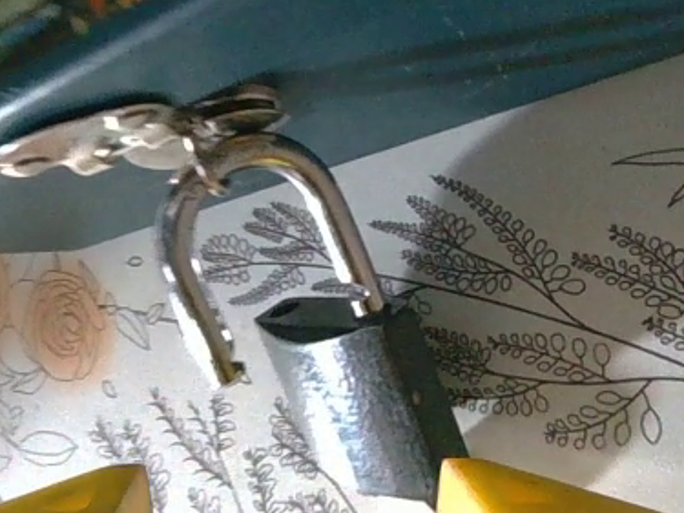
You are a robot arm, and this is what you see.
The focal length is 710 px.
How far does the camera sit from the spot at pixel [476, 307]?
About 11.8cm.
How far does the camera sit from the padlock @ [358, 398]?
About 10.4cm.
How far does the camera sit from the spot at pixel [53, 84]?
About 5.9cm.
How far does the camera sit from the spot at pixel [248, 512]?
About 14.1cm.
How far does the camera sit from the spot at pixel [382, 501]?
About 12.7cm.
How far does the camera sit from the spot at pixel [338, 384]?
About 10.5cm.
